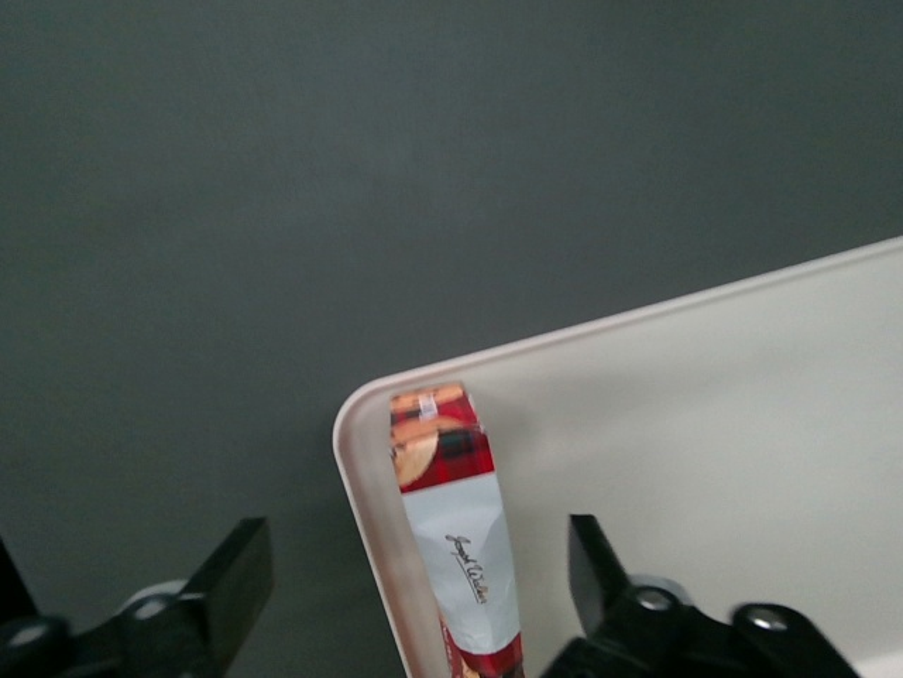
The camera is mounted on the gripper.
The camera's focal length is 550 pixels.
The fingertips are 12.9 centimetres off the tabletop.
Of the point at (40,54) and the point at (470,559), the point at (40,54) is lower.
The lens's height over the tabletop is 28.4 centimetres.
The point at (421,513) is 8.5 centimetres above the tabletop.
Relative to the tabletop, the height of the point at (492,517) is 8.7 centimetres.
